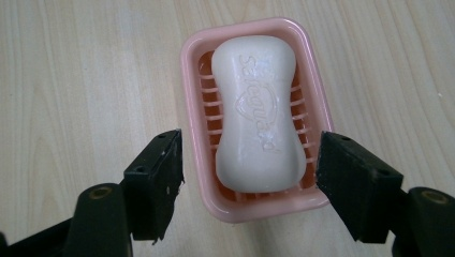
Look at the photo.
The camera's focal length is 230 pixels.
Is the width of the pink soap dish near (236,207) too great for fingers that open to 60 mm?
Yes.
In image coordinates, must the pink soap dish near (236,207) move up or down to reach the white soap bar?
Up.
